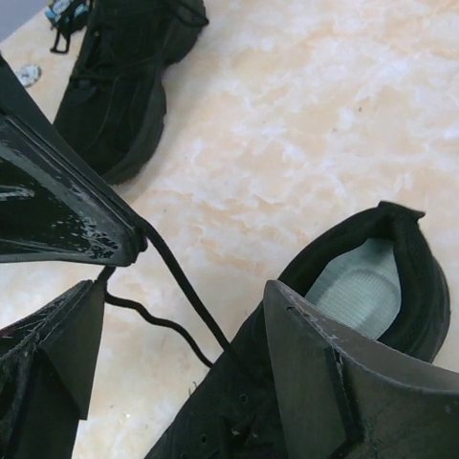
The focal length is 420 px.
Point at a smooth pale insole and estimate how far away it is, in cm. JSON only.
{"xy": [356, 294], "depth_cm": 22.3}
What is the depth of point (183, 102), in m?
0.42
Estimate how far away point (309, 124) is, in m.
0.37
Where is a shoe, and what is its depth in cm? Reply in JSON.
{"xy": [142, 33], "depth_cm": 37.5}
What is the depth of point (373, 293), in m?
0.22
